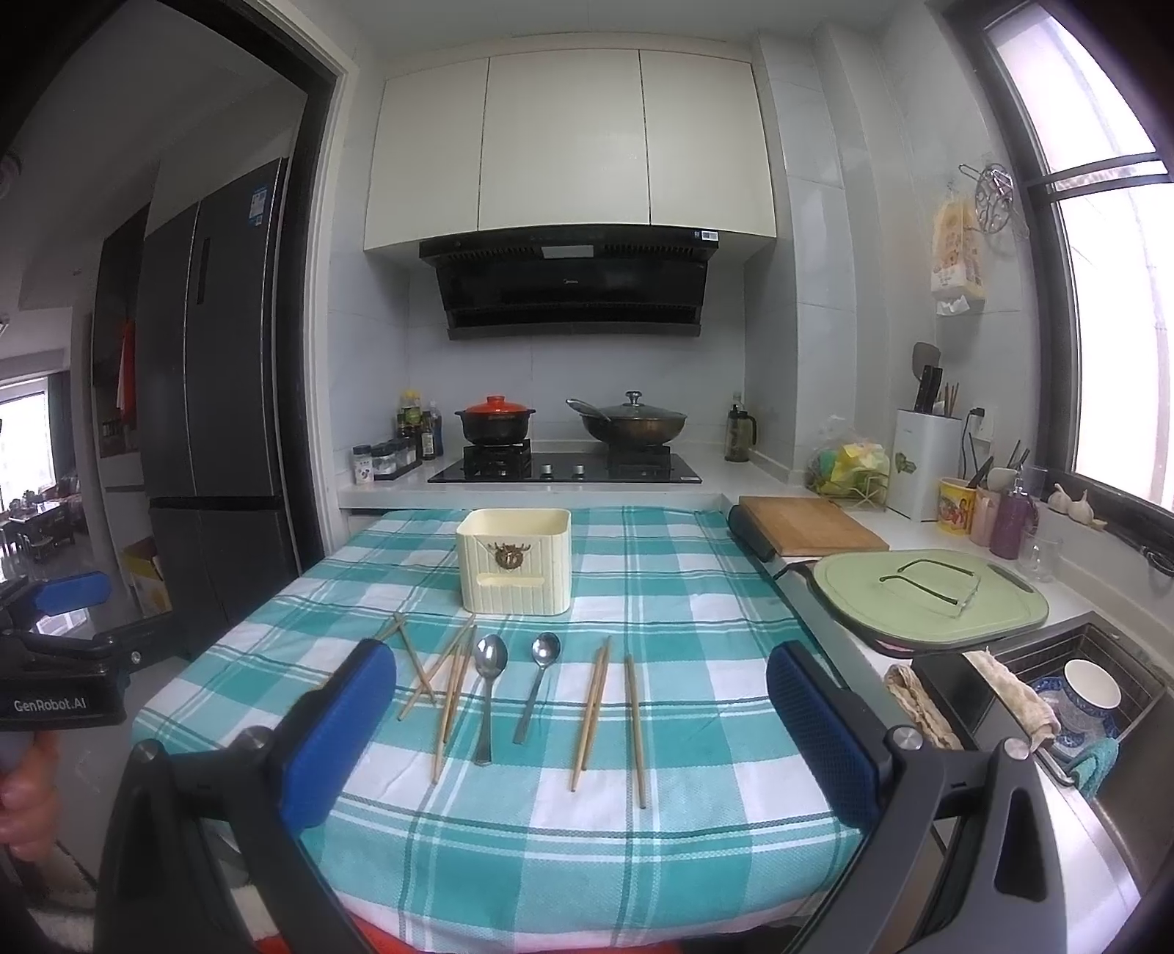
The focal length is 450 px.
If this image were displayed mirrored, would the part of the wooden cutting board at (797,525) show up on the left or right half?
left

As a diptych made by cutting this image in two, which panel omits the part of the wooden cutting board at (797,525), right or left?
left

